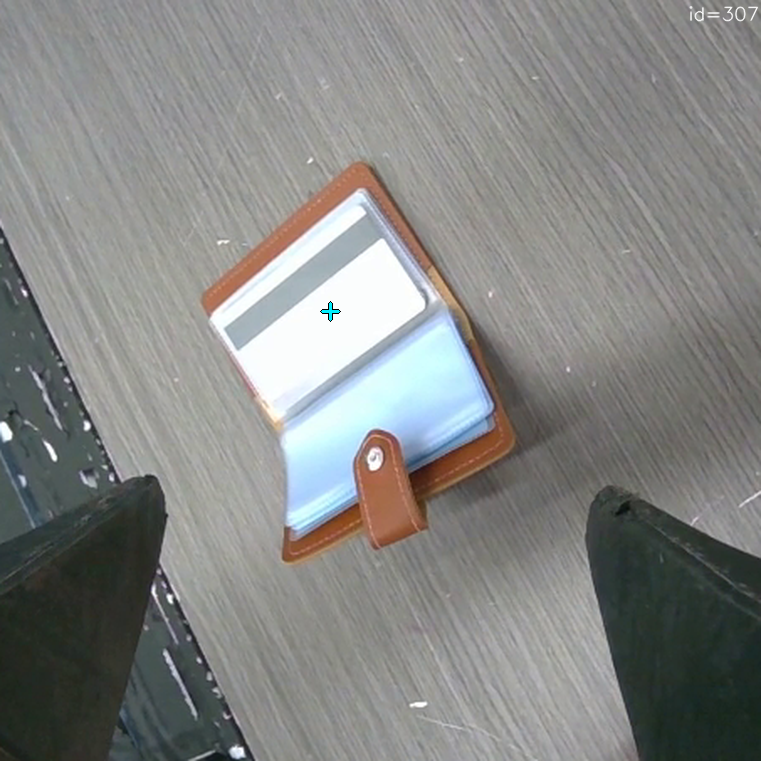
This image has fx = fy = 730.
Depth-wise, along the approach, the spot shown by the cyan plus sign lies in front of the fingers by 6 inches.
